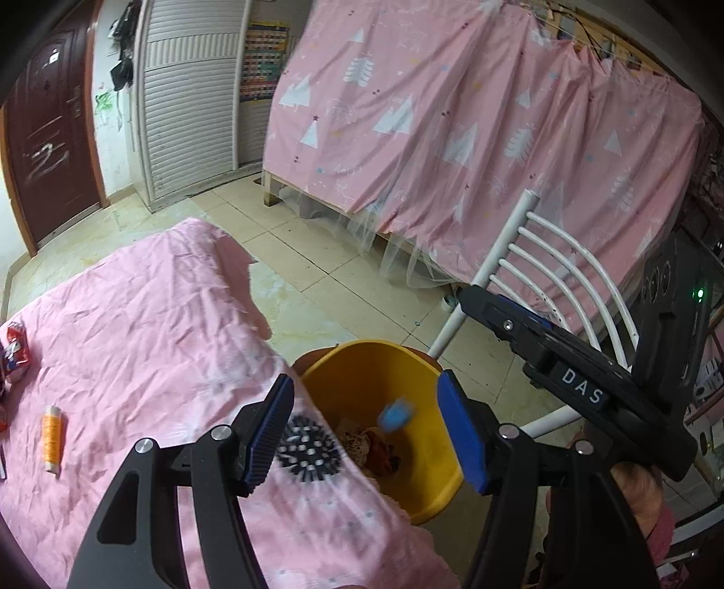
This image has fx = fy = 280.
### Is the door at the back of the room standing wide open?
No, it's closed.

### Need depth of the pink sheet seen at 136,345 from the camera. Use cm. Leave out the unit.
17.2

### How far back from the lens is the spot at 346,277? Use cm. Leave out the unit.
138.8

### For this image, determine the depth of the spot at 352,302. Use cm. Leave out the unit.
128.9

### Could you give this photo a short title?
Gripper Above a Basin at Home

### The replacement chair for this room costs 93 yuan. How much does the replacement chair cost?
93 yuan

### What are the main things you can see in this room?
Cloth-covered table, basin, chair, curtain, door, shutter-style cabinet, gripper

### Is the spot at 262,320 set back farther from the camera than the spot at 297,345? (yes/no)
no

